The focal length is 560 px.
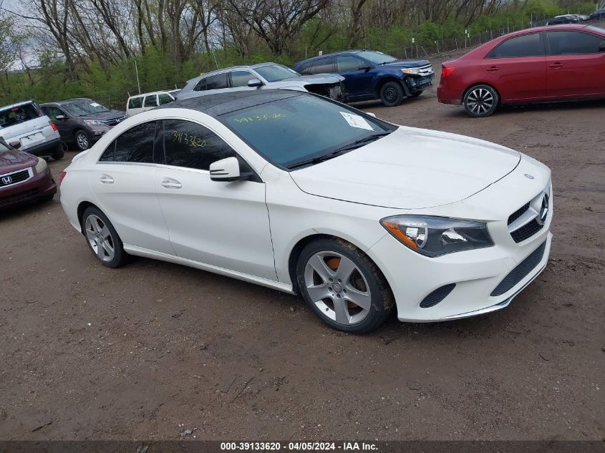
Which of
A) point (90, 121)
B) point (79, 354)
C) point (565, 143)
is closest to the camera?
point (79, 354)

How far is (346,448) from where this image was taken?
2.83 meters

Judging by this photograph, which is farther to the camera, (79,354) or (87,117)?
(87,117)

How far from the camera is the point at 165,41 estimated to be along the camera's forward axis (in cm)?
2855

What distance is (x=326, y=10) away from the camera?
29.7 metres

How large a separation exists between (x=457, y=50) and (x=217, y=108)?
3708 cm

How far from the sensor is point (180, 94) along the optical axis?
15.4 meters

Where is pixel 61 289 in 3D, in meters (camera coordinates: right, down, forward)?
(-2.37, 0.62, 5.47)

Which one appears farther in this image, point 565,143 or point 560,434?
point 565,143

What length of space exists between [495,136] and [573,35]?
2.51 meters

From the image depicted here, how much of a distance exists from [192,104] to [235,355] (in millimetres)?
2231

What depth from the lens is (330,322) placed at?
3863 millimetres

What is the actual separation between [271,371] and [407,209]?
1340 millimetres

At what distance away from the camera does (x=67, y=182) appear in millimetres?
5836

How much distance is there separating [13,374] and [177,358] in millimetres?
1223

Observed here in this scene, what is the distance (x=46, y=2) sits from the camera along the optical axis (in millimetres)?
28188

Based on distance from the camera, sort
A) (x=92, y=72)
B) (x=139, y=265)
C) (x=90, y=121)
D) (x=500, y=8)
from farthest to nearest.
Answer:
1. (x=500, y=8)
2. (x=92, y=72)
3. (x=90, y=121)
4. (x=139, y=265)

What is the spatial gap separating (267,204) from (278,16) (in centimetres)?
2527

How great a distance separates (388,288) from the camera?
11.4 feet

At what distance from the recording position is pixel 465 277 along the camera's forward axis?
3.23m

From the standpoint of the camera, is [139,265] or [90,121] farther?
[90,121]

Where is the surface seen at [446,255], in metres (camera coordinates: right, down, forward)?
(0.84, 0.17, 3.25)

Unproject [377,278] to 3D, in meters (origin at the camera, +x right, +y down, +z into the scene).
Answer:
(0.47, 0.32, 3.46)
